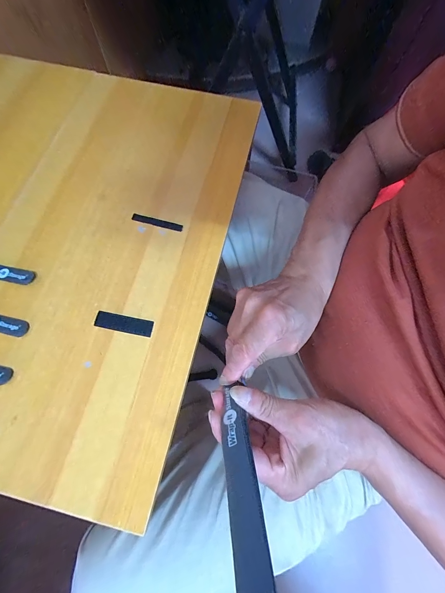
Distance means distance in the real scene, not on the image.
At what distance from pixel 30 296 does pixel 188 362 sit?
0.209 meters

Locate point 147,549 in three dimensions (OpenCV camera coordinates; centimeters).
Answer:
(-7.4, 25.0, 24.7)

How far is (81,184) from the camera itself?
0.355 metres

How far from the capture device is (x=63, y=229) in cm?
33.6

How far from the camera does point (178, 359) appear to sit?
0.288 m

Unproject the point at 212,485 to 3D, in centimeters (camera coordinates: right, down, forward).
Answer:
(-1.1, 21.3, 28.2)

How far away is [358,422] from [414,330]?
0.089m

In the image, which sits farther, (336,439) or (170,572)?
(170,572)

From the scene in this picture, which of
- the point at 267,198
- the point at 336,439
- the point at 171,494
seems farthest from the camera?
the point at 267,198

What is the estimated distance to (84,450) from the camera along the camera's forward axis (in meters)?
0.258

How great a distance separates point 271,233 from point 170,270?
7.28 inches

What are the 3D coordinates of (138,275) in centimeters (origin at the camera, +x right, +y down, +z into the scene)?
(-10.6, -2.7, 31.8)

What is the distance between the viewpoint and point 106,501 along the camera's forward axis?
244 millimetres

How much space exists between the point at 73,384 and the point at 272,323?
0.229 metres

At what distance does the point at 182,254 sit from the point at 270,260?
0.159m

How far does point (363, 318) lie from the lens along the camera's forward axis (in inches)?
9.21

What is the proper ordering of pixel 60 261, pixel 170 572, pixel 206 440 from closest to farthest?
pixel 170 572
pixel 60 261
pixel 206 440

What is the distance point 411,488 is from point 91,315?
34.8 centimetres

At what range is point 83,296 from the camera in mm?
308

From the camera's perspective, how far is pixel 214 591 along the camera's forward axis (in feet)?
0.818

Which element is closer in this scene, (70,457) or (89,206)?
(70,457)

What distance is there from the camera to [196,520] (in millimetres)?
256

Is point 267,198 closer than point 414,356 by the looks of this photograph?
No
